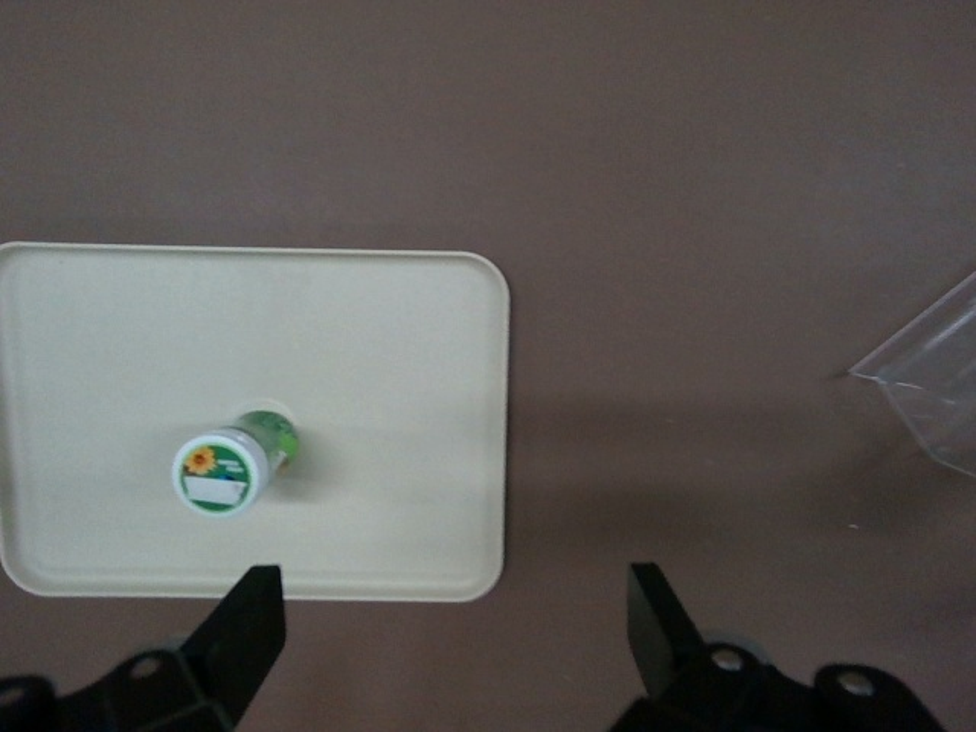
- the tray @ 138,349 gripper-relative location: left: 258 mm; up: 30 mm; forward: 285 mm
